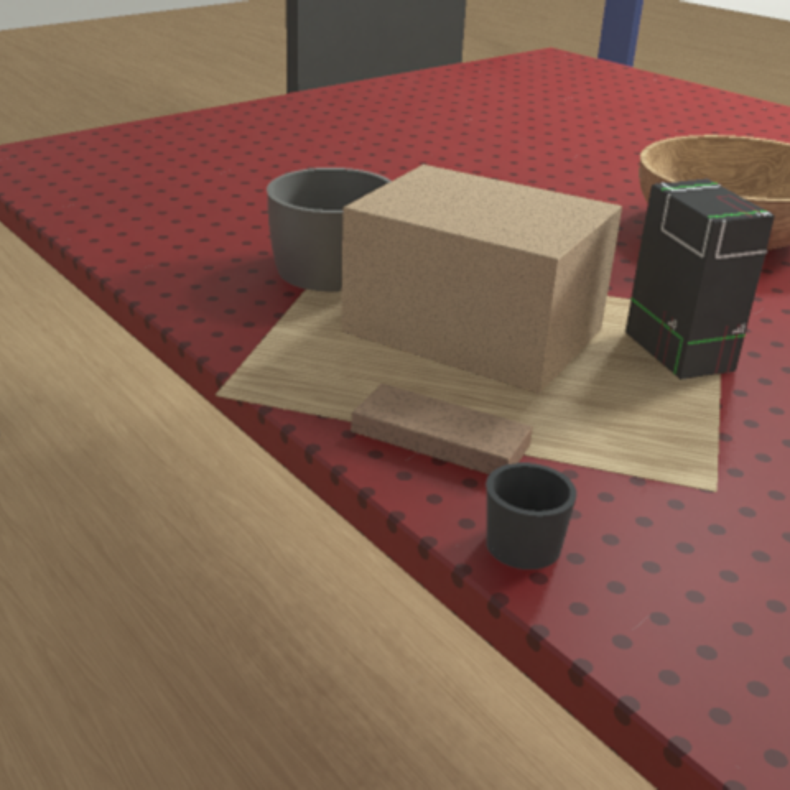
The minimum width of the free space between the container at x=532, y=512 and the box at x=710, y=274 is 18.6cm.
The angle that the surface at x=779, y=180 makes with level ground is 60 degrees.
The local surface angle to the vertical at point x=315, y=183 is 1 degree.
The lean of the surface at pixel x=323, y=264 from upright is 8 degrees.
